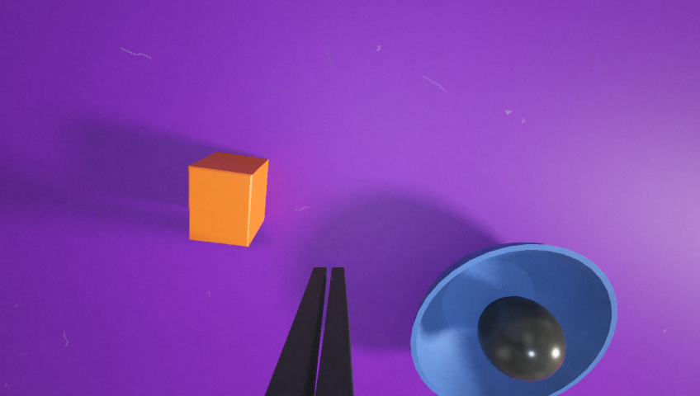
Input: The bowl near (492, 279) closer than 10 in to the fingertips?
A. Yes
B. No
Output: A. Yes
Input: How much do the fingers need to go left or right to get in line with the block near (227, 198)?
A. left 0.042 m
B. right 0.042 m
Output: A. left 0.042 m
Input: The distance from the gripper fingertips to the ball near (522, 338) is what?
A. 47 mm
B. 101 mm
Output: B. 101 mm
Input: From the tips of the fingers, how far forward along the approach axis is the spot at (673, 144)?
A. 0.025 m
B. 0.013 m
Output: A. 0.025 m
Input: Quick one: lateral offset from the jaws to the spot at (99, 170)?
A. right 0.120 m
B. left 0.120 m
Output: B. left 0.120 m
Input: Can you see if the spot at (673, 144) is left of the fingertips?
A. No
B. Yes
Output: A. No
